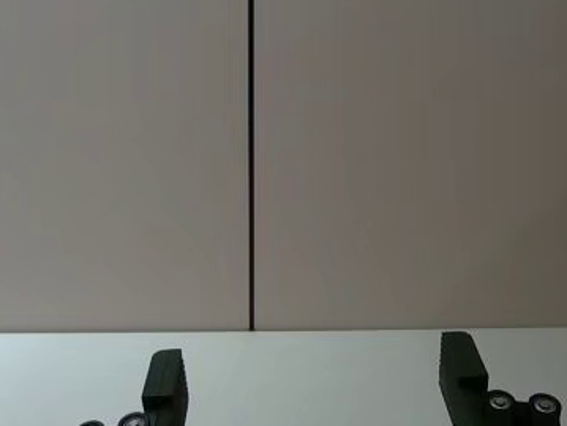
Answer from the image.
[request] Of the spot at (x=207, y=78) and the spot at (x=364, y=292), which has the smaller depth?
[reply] spot at (x=207, y=78)
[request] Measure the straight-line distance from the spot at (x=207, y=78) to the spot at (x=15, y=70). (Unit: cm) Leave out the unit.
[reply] 14.0
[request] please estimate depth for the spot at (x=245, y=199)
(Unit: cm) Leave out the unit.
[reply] 49.2
